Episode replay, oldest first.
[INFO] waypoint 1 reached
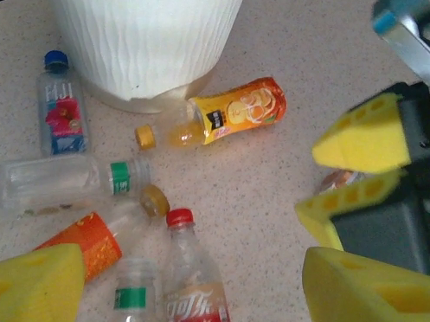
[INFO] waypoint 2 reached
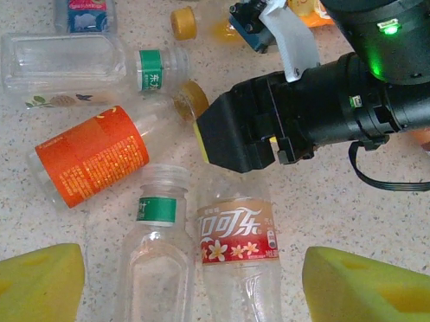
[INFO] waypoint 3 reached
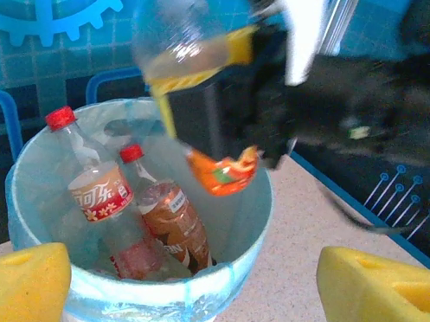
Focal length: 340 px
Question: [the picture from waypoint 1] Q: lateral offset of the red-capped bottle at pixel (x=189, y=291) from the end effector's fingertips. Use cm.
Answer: left: 0.2 cm

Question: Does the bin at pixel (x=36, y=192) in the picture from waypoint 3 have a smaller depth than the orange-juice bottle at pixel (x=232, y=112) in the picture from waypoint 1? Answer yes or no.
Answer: yes

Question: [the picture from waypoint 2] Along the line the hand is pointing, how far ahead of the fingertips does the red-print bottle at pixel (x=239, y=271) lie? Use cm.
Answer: approx. 10.8 cm

